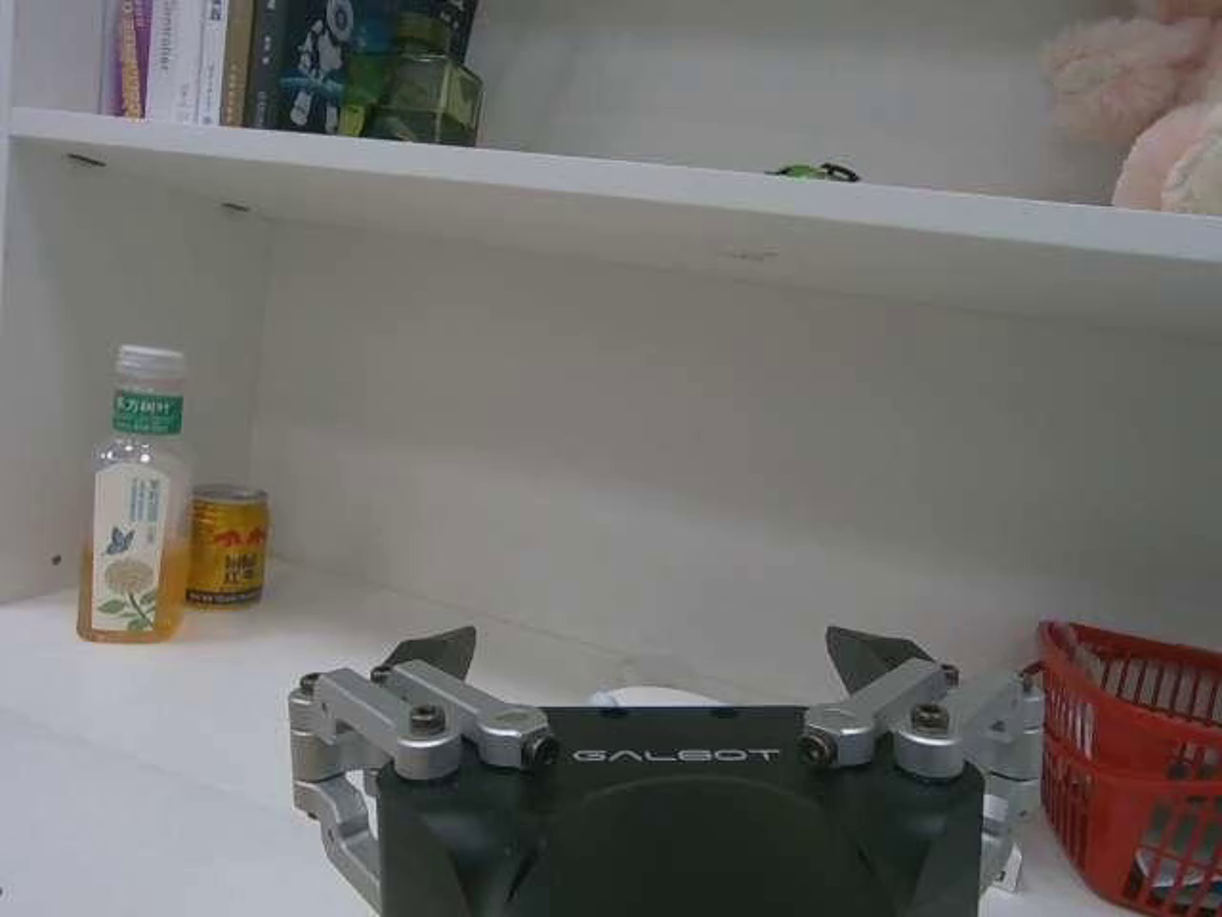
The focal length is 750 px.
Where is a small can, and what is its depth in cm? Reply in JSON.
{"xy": [231, 520], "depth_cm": 58.4}
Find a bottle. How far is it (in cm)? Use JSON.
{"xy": [138, 549], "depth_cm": 50.5}
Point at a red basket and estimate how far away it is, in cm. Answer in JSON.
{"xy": [1131, 725], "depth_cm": 38.7}
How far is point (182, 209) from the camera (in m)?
0.617
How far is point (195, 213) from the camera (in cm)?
63.0
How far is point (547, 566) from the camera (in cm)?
66.3
